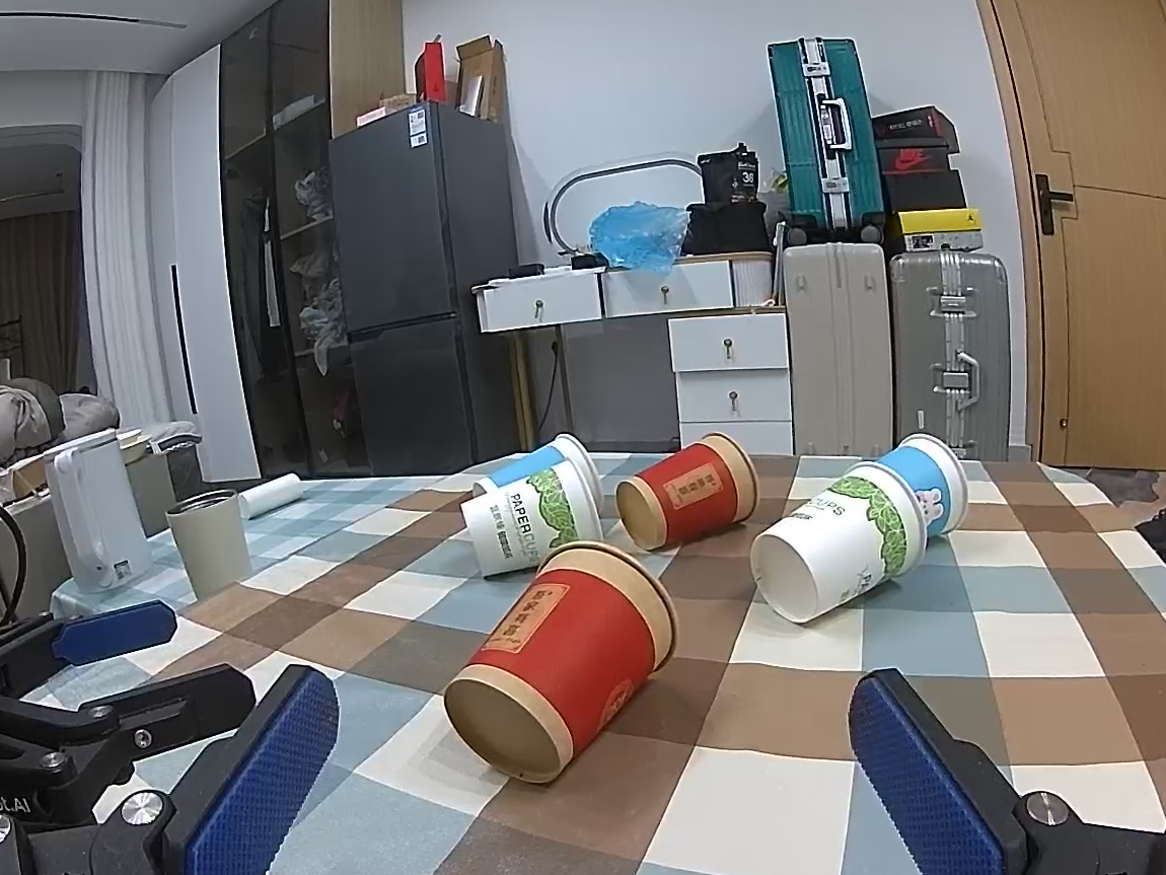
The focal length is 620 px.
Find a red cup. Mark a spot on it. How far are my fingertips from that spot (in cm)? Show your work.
Where the fingertips would meet: at (598, 676), depth: about 12.9 cm
Red cup: at (590, 629), depth: about 23.9 cm
Forward = object depth - fingertip depth = 23.9 - 12.9 = 11.0 cm
Right of the fingertips: about -0.2 cm
Down from the fingertips: about 1.2 cm
Straight-line distance = sqrt(forward^2 + right^2 + down^2) = sqrt(11.0^2 + (-0.2)^2 + 1.2^2) = 11.1 cm
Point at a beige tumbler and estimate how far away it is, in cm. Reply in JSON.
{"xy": [207, 528], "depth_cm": 56.0}
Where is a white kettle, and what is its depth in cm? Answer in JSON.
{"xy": [94, 505], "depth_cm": 68.0}
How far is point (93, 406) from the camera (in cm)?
159.1
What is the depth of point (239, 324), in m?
2.486
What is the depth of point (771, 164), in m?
1.933
